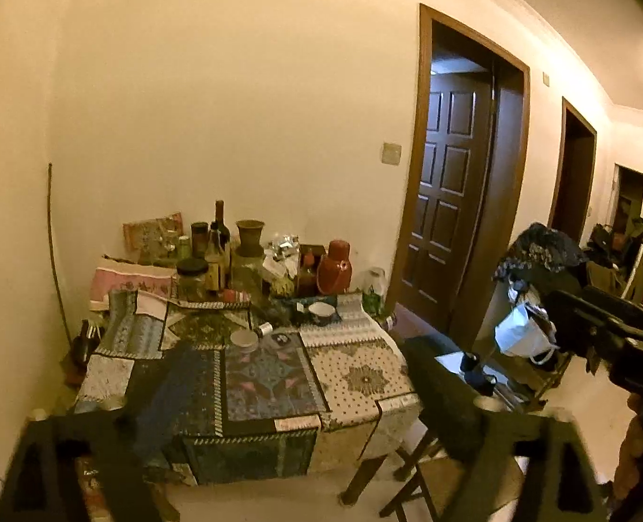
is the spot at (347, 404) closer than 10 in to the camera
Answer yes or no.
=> no
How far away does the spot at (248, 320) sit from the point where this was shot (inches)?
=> around 29.5 in
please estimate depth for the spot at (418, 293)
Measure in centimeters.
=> around 220.8 cm
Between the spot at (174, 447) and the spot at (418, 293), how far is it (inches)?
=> around 82.4 in
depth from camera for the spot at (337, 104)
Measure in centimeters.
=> around 97.3 cm
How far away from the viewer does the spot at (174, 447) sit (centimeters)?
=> around 39.0 cm
